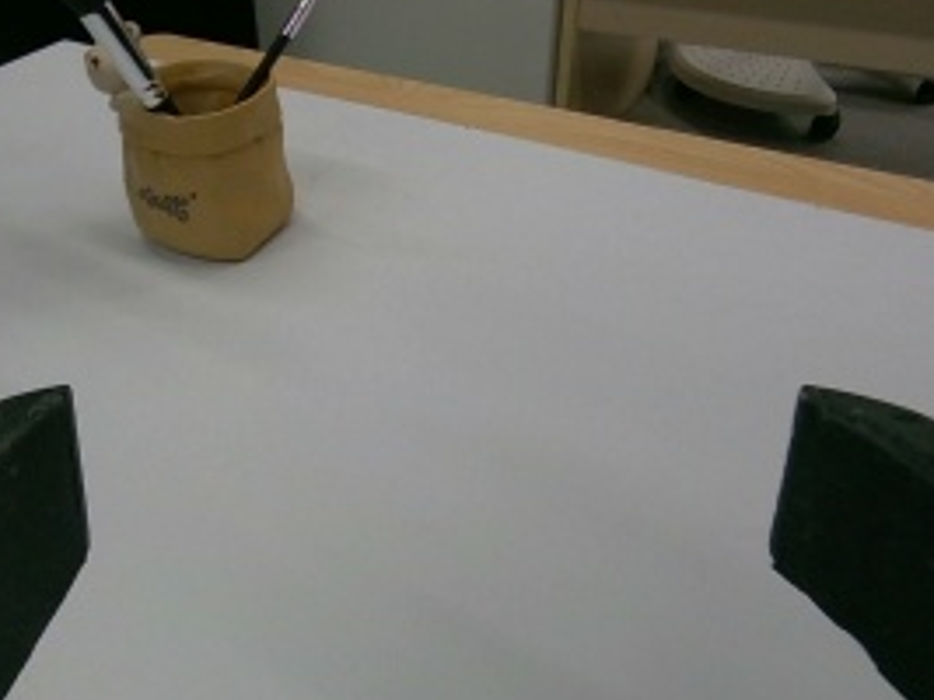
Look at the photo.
### Is the cup wider than 5 centimeters in width? True or false?
true

### Which way, right or left, should the cup be shifted to be centred horizontally in the image?
right

